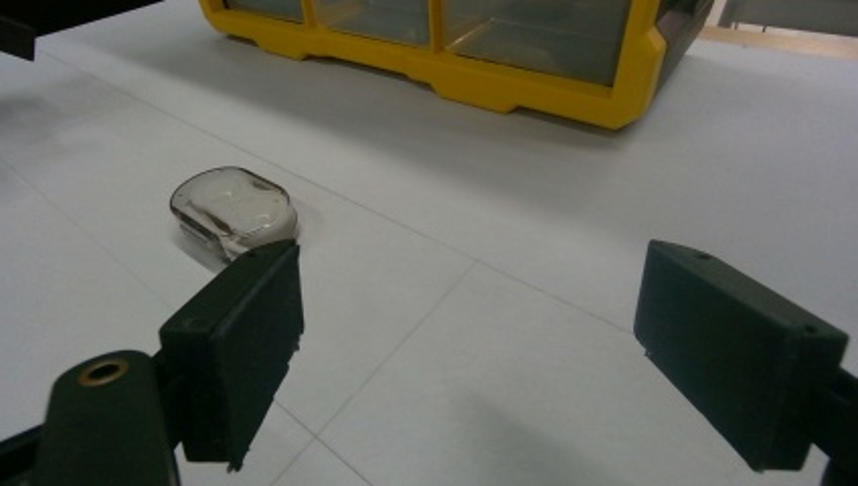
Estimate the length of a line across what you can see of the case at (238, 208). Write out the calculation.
Actual span ~ 5.0 cm
Endpoints: (182, 228), (287, 191)
Span in the image = sqrt((287 - 182)**2 + (228 - 191)**2) = 111 px
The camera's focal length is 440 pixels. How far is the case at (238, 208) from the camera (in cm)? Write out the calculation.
Distance from the camera = focal length * actual span / span in the image = 440 * 5.0 / 111 = 19.8 cm
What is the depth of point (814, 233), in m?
0.189
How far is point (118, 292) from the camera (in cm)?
19.1
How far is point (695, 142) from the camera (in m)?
0.242
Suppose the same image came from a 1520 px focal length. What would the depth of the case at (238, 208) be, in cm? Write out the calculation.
Distance from the camera = focal length * actual span / span in the image = 1520 * 5.0 / 111 = 68.5 cm
